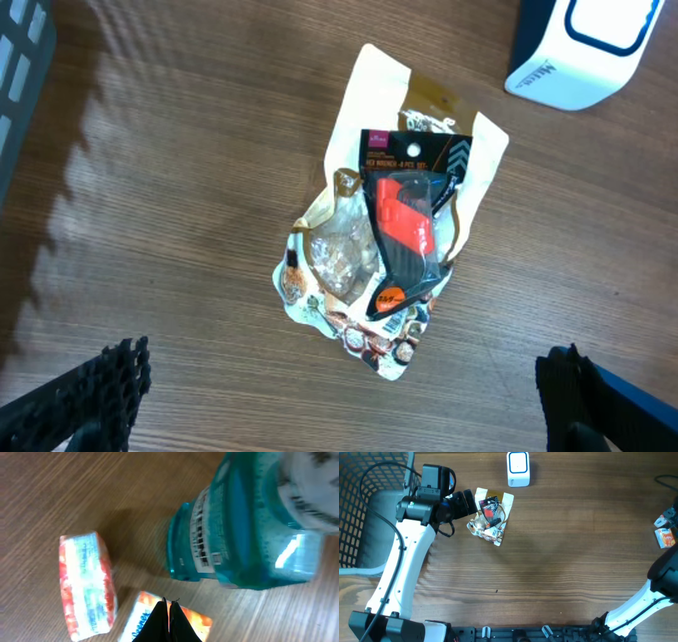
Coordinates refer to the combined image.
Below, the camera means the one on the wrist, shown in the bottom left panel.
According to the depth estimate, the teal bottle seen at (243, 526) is 7.2 cm from the camera.
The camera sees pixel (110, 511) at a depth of 18.3 cm.
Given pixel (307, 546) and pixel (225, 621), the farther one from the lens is pixel (225, 621).
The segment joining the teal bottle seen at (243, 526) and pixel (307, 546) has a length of 2.6 cm.
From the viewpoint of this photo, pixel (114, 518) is 18.3 cm away.
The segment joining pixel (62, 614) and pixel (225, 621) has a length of 16.9 cm.
